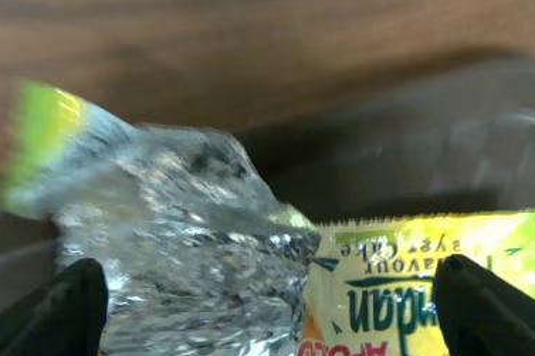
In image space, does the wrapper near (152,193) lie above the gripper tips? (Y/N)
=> Y
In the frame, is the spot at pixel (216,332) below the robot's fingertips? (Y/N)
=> Y
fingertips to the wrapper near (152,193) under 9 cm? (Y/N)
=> Y
